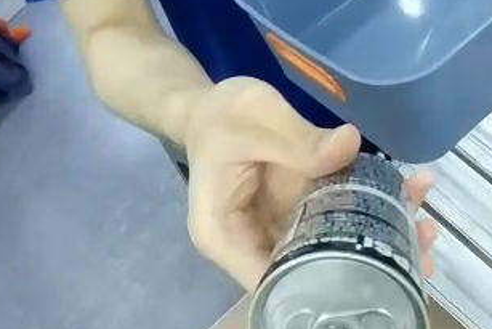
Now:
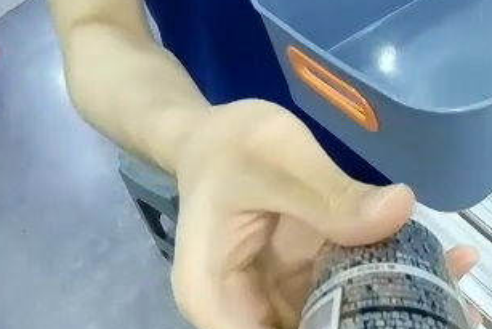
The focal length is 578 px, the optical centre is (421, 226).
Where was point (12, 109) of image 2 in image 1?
[50, 86]
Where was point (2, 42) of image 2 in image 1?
[36, 22]
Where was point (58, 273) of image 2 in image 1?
[104, 238]
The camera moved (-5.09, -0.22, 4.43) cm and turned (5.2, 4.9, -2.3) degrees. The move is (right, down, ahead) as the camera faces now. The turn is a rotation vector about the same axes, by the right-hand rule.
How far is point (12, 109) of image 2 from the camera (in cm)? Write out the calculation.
Match in image 1: (50, 86)
Lens distortion: too large to triangulate
Depth by eye ≈ 192.5 cm
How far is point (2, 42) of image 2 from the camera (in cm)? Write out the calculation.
Match in image 1: (36, 22)
Lens distortion: too large to triangulate
Depth by eye ≈ 216.7 cm
